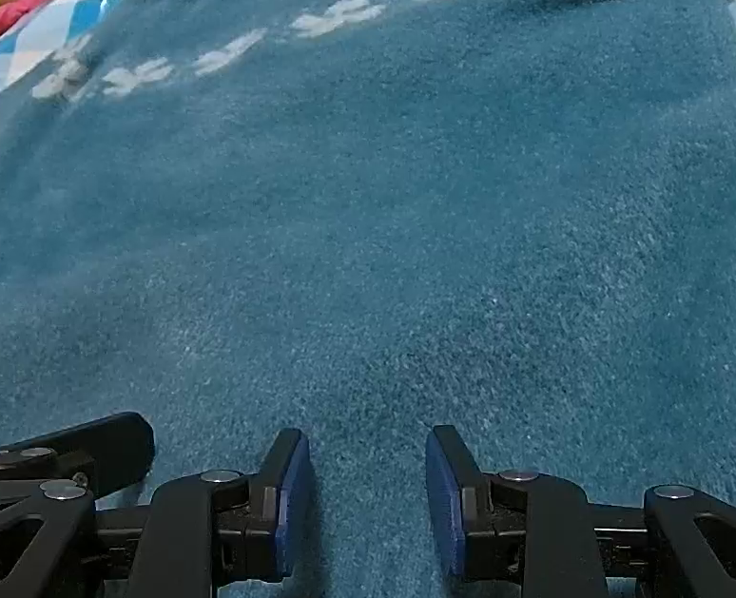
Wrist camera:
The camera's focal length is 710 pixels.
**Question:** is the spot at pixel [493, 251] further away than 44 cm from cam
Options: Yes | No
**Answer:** No

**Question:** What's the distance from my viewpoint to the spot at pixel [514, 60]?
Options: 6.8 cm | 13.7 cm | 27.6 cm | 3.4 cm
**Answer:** 27.6 cm

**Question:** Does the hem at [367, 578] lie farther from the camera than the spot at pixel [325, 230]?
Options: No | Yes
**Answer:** No

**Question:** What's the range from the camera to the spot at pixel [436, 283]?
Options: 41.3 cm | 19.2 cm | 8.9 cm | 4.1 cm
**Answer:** 19.2 cm

